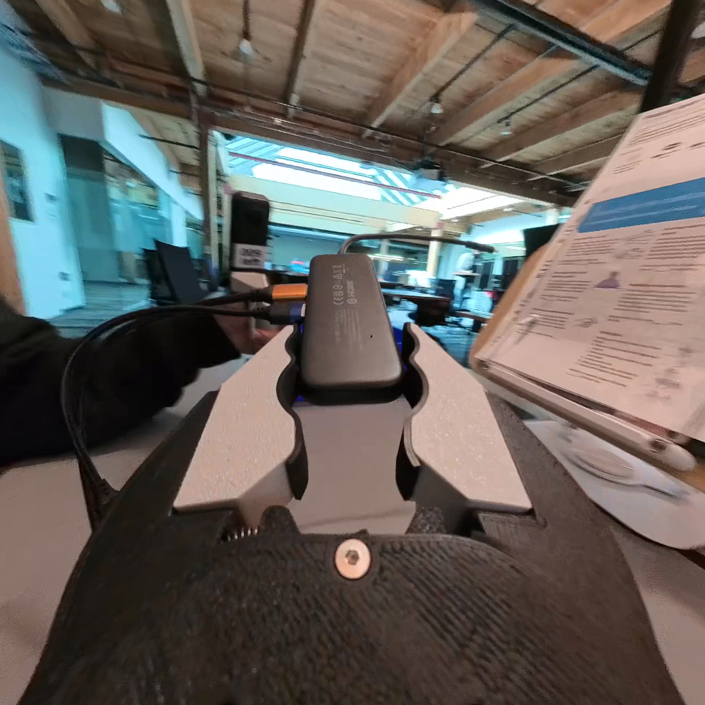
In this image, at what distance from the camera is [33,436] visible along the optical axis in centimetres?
28.9

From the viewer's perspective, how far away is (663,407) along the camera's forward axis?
0.822 ft

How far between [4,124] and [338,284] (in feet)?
18.215

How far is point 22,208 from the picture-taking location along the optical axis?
353.2cm

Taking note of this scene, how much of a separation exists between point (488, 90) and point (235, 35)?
10.528ft

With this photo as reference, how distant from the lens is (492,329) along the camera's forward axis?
0.457 meters

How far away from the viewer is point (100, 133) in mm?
4171

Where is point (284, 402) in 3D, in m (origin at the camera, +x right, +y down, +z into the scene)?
(-0.021, 0.016, 0.093)

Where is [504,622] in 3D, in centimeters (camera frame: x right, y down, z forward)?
(2.2, 3.9, 4.3)

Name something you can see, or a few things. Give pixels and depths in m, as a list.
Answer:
- black USB hub (347, 324): 0.126 m
- orange-collared plug (290, 293): 0.154 m

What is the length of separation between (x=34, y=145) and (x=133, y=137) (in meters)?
1.673

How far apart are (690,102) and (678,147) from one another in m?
0.089

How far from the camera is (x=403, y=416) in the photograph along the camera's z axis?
47.5cm

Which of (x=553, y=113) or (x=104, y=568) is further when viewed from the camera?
(x=553, y=113)

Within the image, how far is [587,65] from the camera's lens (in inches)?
130.36

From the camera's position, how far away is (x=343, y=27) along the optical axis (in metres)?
3.177

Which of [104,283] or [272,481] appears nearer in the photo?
[272,481]
